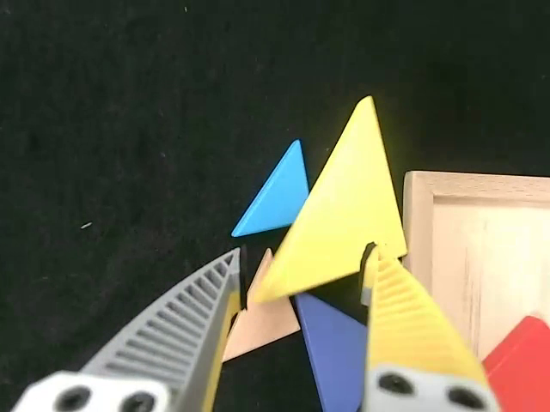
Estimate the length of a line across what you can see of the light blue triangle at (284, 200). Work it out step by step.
Real span ≈ 1.8 cm
Opposite edges: (262, 186), (299, 210)
Span in pixels = √((299 − 262)² + (210 − 186)²) = 44 px
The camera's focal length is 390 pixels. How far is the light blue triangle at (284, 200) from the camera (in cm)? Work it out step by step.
Distance from the camera = focal length × real span ÷ span in pixels = 390 × 1.8 ÷ 44 = 16.0 cm
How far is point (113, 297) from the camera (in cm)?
15.3
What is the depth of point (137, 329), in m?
0.091
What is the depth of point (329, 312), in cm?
16.2
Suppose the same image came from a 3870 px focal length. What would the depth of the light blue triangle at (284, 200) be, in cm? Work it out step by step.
Distance from the camera = focal length × real span ÷ span in pixels = 3870 × 1.8 ÷ 44 = 158.3 cm
